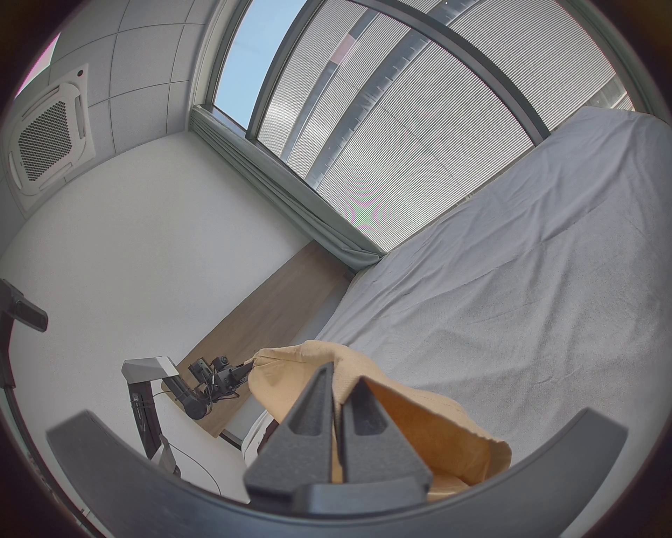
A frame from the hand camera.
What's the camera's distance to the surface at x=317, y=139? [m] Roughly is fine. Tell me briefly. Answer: The depth of the surface at x=317, y=139 is 1.15m.
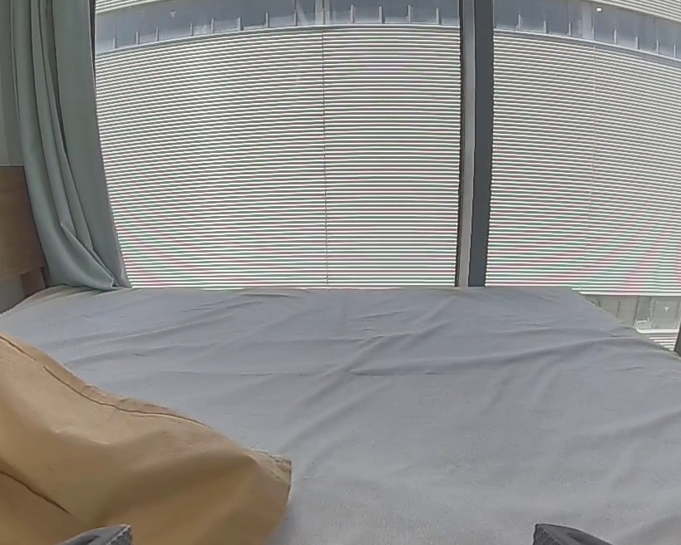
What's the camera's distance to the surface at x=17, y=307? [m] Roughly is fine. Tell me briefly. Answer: The depth of the surface at x=17, y=307 is 1.21m.
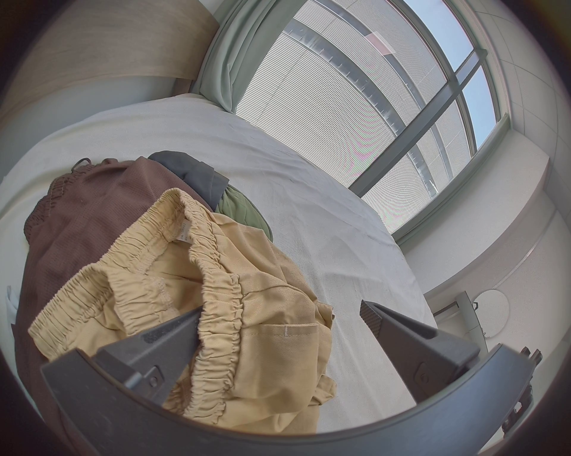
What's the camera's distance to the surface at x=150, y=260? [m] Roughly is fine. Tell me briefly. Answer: The depth of the surface at x=150, y=260 is 0.11m.
